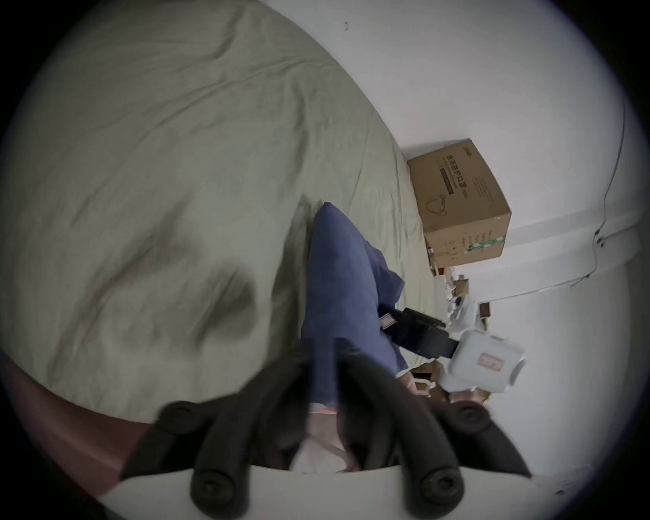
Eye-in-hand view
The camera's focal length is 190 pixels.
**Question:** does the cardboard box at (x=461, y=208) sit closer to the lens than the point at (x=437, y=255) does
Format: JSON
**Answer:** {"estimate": true}

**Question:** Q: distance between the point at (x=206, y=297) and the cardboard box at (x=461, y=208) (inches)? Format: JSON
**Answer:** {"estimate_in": 42.6}

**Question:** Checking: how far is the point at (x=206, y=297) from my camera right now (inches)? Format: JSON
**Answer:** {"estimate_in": 4.3}

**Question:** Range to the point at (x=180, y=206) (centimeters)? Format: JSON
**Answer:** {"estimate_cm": 10.4}

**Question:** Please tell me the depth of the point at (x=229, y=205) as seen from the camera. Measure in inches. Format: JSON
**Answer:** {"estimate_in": 5.3}

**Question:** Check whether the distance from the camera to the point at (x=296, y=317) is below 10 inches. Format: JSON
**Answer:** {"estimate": true}

